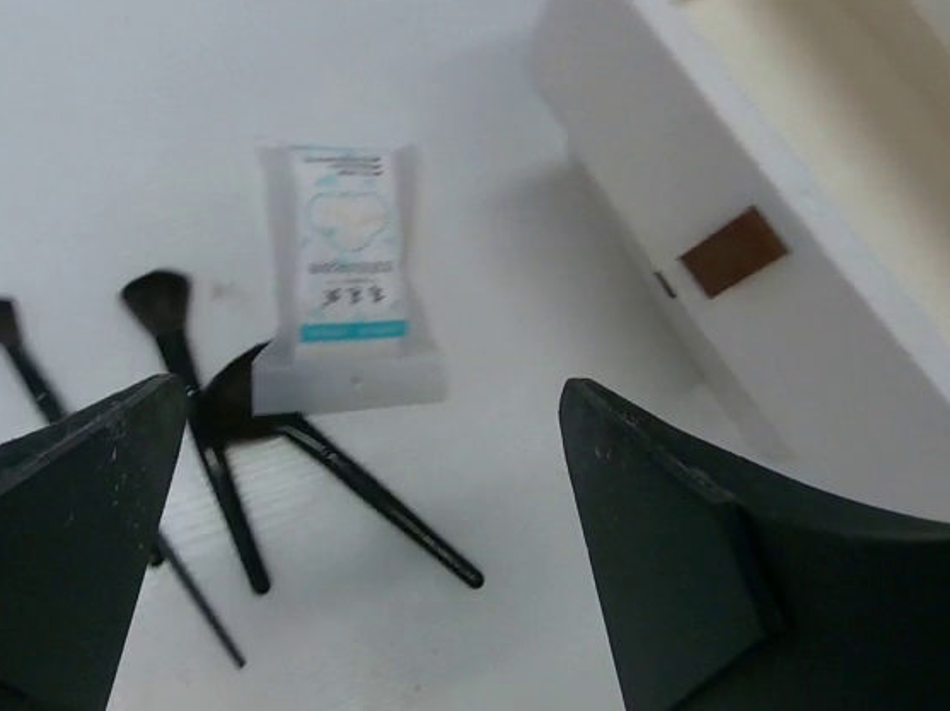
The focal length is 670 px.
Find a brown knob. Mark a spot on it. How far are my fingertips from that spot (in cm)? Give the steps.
Where the fingertips would meet: at (373, 389), depth ≈ 14.9 cm
Brown knob: at (732, 251), depth ≈ 24.1 cm
Forward = object depth − fingertip depth = 24.1 − 14.9 = 9.2 cm
Right of the fingertips ≈ 12.7 cm
Down from the fingertips ≈ -3.9 cm
Straight-line distance = √(forward² + right² + down²) = √(9.2² + 12.7² + (-3.9)²) = 16.2 cm
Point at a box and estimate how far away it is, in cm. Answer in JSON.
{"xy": [660, 113], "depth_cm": 24.1}
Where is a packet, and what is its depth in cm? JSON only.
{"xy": [341, 260], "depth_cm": 37.5}
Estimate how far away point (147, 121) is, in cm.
42.3
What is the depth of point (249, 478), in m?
0.37
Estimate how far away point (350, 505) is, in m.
0.37
